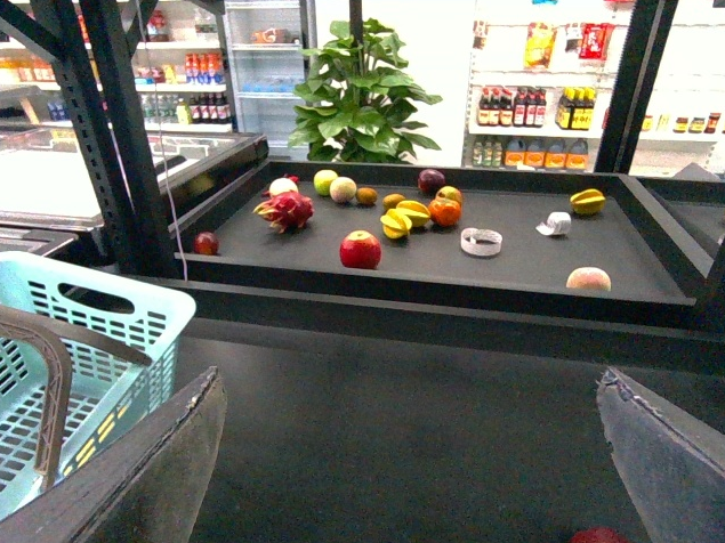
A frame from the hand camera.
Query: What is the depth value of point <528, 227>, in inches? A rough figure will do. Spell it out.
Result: Forty-eight inches
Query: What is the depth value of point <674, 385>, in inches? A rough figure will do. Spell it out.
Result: Twenty-eight inches
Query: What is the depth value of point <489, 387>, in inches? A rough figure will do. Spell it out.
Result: Twenty-eight inches
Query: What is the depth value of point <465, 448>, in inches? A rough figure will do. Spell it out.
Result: Twenty-four inches
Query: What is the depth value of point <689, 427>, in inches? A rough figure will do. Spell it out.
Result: Three inches
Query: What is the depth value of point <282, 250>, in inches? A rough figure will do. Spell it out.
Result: Forty-four inches
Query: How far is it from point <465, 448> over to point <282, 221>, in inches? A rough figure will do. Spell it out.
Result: Thirty-one inches
